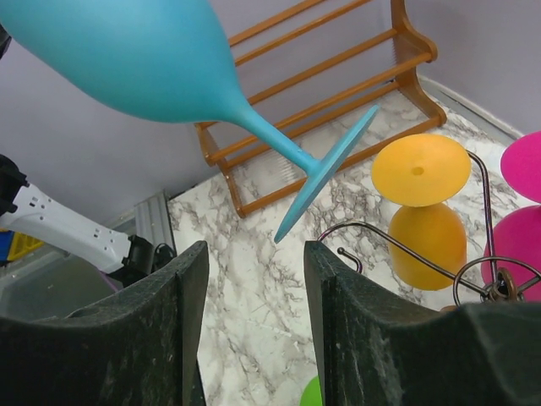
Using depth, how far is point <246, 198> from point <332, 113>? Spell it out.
thirty centimetres
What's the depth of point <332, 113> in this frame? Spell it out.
eighty-three centimetres
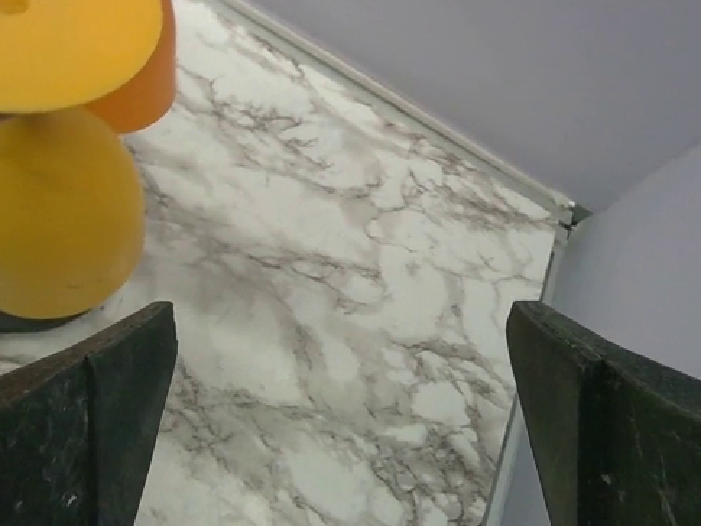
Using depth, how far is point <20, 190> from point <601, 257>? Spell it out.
fifty-seven centimetres
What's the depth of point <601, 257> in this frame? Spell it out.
sixty-two centimetres
